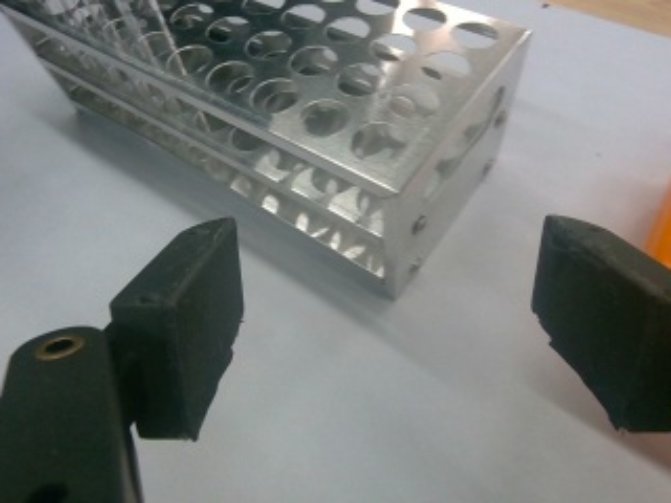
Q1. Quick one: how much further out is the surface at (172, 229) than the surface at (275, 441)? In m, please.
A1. 0.063 m

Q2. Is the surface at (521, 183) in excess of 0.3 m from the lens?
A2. No

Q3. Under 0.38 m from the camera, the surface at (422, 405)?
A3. Yes

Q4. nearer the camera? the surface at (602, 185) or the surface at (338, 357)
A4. The surface at (338, 357)

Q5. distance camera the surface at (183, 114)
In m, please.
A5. 0.216 m

